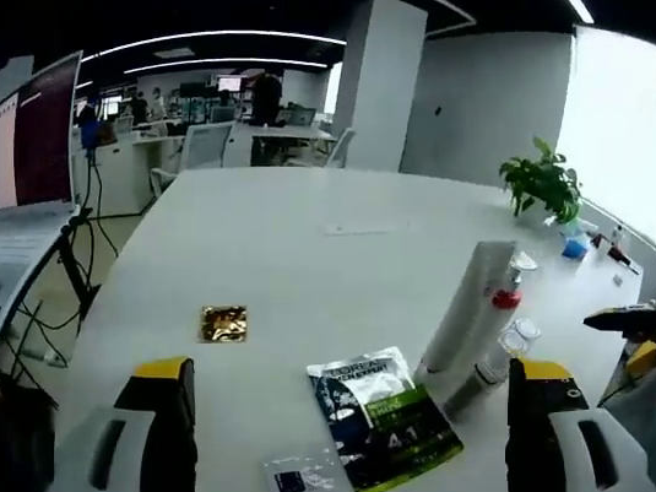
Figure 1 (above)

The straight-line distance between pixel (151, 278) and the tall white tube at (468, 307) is 448 mm.
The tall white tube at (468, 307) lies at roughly 190 mm from the camera.
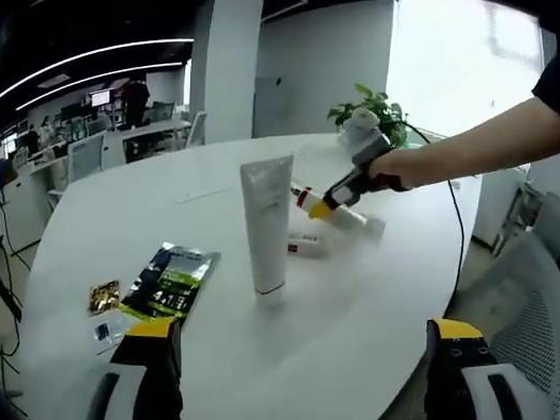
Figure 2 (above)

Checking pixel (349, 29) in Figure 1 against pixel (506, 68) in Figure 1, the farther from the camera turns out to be pixel (349, 29) in Figure 1.
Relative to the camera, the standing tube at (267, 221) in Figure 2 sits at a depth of 217 mm.
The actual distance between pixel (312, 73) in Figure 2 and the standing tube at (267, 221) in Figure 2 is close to 3259 mm.
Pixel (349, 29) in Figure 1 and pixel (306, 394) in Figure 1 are 3823 mm apart.
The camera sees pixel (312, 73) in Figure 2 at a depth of 2779 mm.
